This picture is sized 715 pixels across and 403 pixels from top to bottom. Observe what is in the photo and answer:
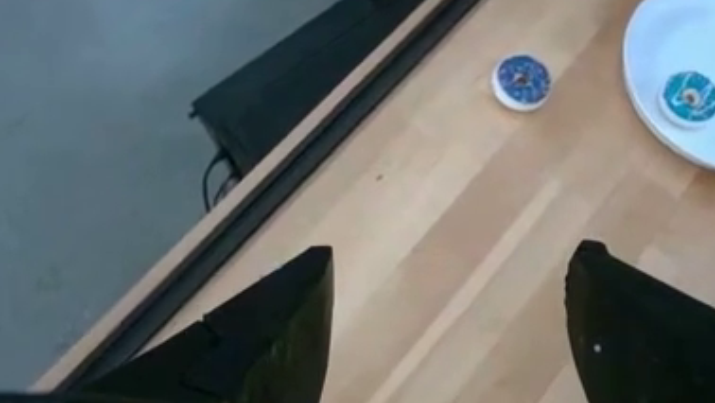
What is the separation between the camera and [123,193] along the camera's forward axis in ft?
4.383

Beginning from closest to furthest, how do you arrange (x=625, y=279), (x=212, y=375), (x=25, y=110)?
(x=212, y=375) < (x=625, y=279) < (x=25, y=110)

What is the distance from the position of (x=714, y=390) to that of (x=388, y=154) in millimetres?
440

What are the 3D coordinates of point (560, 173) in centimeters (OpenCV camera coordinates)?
(16.9, -2.4, 49.6)

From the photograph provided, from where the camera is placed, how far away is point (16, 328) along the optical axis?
1243 mm

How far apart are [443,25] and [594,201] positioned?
0.199 m

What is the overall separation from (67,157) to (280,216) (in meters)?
1.051

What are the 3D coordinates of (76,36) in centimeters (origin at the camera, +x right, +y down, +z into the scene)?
(-65.8, -38.9, 146.1)

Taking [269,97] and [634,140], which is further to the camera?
[269,97]

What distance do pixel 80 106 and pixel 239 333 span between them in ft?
4.846

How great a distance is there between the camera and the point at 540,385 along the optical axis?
1.464ft

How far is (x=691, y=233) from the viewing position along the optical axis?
0.480 meters

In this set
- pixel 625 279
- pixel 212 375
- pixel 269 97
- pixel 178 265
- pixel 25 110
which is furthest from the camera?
pixel 25 110

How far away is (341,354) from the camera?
0.453 metres

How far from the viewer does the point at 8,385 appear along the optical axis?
1.210 metres

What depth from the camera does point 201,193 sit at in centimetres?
134.0

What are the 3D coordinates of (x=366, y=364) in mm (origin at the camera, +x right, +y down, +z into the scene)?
(7, 117, 451)

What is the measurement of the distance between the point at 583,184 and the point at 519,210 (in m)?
0.061

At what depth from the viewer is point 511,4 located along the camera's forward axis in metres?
0.545

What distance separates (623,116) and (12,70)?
1389 millimetres

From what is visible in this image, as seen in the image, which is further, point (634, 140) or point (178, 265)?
point (634, 140)

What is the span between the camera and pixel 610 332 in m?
0.087
